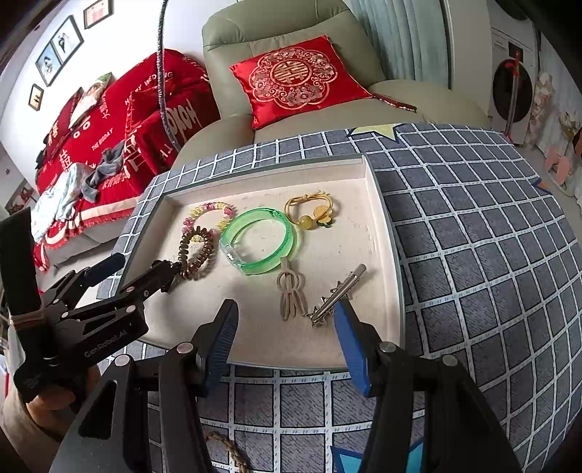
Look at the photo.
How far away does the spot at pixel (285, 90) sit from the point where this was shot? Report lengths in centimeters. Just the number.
60.4
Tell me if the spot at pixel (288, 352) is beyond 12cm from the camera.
Yep.
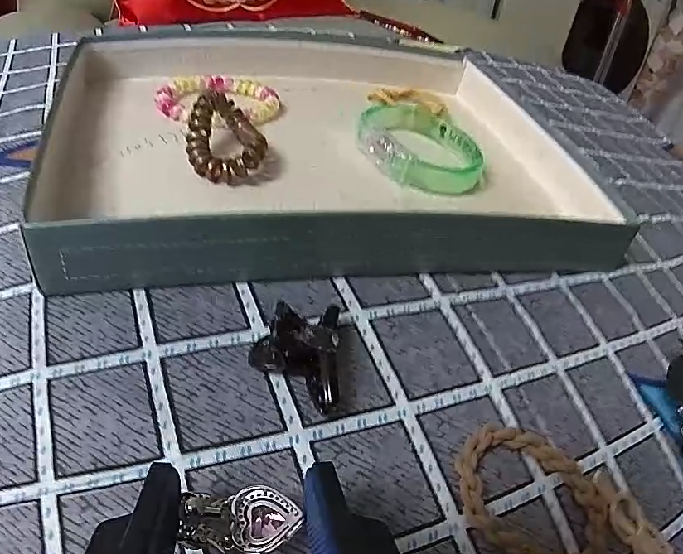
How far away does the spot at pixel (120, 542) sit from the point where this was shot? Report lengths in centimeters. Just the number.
7.3
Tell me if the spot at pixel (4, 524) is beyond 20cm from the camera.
Nope.
